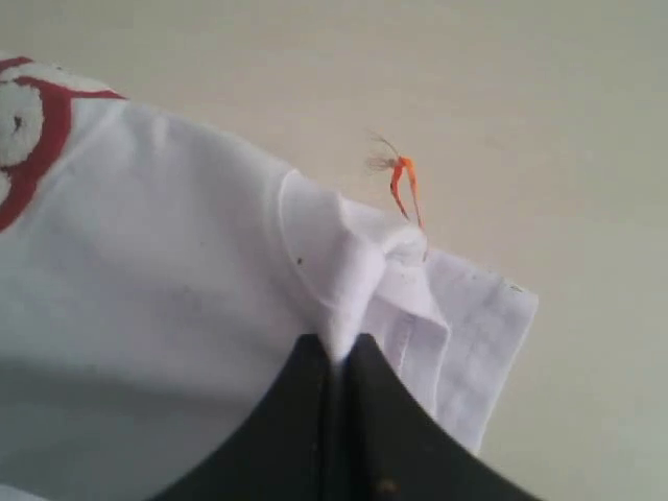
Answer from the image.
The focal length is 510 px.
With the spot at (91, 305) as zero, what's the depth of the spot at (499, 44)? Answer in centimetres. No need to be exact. About 12 cm.
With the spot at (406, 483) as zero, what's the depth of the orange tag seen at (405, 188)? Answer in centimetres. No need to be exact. About 22 cm.
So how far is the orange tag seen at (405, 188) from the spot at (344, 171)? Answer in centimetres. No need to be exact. About 3 cm.
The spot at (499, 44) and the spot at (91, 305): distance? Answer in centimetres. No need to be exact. About 26 cm.
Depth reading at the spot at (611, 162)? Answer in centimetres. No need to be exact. About 29 cm.
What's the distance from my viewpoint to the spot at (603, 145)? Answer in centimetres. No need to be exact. About 29 cm.
